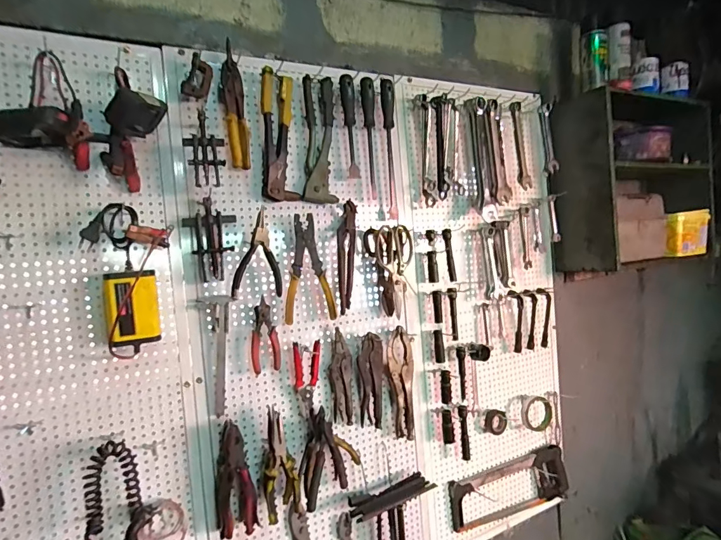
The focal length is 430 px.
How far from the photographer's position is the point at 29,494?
2.306ft

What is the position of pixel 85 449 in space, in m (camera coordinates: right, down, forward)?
(-0.480, 0.313, 0.739)

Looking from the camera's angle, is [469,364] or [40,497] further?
[469,364]

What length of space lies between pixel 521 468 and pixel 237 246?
990mm

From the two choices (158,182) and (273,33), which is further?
(273,33)

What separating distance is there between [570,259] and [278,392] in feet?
3.051

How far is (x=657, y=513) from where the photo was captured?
5.223 feet

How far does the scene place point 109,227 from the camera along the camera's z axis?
738 mm

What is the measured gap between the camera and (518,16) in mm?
1246

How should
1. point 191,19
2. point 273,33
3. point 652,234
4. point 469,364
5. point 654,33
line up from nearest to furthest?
point 191,19 → point 273,33 → point 469,364 → point 652,234 → point 654,33

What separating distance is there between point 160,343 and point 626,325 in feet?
4.915

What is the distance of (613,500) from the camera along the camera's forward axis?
4.886 feet

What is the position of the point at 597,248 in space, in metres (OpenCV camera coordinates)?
(0.660, -0.059, 1.207)

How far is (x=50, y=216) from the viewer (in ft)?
2.350

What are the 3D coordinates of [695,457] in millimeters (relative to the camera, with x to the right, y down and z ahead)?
(1212, 681, 1572)

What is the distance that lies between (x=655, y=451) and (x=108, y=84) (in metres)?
2.070

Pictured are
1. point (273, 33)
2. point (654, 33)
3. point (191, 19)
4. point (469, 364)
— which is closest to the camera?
point (191, 19)

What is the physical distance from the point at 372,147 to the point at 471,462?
2.768ft

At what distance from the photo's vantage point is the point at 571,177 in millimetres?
1261

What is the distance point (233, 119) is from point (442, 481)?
3.200 feet

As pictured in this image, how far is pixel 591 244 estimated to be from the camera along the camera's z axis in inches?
48.13

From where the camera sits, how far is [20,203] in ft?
2.286

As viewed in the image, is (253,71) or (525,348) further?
(525,348)
